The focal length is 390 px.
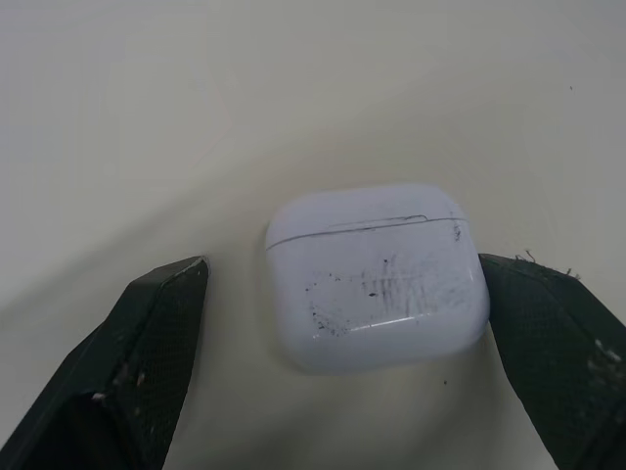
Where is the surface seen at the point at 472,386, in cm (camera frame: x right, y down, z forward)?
(3.9, 3.7, 9.4)

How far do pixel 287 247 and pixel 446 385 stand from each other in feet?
0.172

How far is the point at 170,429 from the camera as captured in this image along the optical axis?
7.2cm

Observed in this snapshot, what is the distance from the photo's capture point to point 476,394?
0.306 ft

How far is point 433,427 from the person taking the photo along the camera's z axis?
90mm

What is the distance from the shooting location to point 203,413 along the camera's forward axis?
8.8 cm

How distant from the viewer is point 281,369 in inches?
3.68

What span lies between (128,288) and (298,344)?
35 mm

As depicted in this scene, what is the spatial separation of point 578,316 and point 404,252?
0.033 metres

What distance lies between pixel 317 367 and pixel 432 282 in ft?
0.099

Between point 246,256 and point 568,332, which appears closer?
point 568,332

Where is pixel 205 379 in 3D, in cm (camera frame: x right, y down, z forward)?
(-2.6, 3.4, 9.1)

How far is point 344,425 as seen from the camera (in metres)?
0.090

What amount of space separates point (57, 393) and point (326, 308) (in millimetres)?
47

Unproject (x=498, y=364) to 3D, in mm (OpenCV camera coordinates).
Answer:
(46, 33, 96)

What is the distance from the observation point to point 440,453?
8.8 centimetres

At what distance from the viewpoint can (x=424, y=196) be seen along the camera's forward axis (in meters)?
0.091

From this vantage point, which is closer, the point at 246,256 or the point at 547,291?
the point at 547,291

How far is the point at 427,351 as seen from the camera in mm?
81

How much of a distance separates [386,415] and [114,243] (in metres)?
0.082

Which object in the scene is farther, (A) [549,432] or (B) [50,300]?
(B) [50,300]
